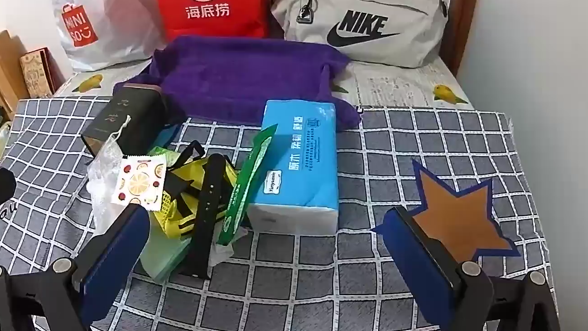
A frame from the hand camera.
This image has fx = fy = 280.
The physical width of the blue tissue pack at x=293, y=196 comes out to 8 cm.
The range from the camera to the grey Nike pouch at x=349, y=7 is 48 cm.
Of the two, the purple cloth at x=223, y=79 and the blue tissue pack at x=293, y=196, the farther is the purple cloth.
